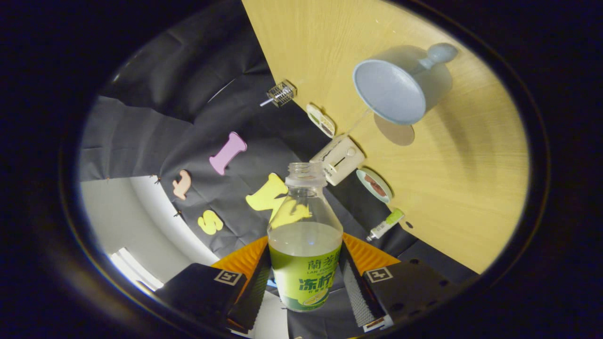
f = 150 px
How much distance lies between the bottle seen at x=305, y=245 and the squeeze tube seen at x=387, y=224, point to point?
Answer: 59.3 centimeters.
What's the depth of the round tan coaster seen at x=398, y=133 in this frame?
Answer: 28.3 centimeters.
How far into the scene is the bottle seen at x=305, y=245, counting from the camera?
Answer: 9.6 centimeters.
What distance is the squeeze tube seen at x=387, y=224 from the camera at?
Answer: 54.0 centimeters.
